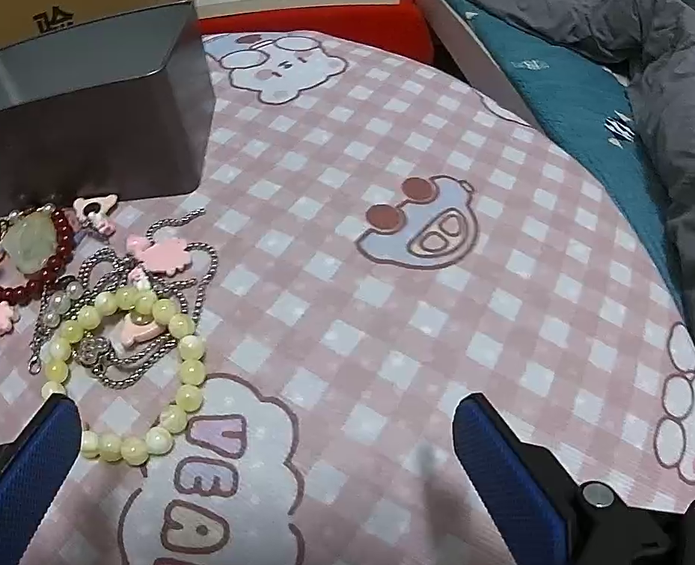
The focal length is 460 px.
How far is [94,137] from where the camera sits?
17.8cm

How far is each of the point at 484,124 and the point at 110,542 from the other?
27.2cm

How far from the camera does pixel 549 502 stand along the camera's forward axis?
0.073 meters

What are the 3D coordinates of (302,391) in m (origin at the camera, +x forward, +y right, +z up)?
(0.158, -0.015, -0.038)

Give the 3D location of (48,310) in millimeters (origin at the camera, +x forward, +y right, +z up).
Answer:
(171, -129, -13)

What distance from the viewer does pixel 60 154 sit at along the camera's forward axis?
0.598 ft

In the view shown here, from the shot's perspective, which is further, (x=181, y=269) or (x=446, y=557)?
(x=181, y=269)

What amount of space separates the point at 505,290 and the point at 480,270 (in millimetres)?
14

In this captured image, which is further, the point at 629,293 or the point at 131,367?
the point at 629,293

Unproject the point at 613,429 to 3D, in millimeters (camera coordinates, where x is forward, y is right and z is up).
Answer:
(149, 104, -55)

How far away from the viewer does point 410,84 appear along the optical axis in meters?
0.272

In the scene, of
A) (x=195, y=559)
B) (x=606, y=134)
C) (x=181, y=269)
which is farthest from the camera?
(x=606, y=134)

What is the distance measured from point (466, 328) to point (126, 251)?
150 millimetres

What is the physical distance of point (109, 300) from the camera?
0.164m

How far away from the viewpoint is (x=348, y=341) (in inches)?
6.69

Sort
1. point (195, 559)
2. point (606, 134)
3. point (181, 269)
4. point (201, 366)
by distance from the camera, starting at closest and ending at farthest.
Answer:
point (195, 559)
point (201, 366)
point (181, 269)
point (606, 134)

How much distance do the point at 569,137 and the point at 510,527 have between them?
81.2cm

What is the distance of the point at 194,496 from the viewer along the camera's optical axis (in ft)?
0.436

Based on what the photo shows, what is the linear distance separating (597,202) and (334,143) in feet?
0.480

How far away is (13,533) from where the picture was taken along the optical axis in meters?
0.060

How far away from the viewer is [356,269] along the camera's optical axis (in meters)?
0.189

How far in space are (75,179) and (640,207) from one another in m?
0.752
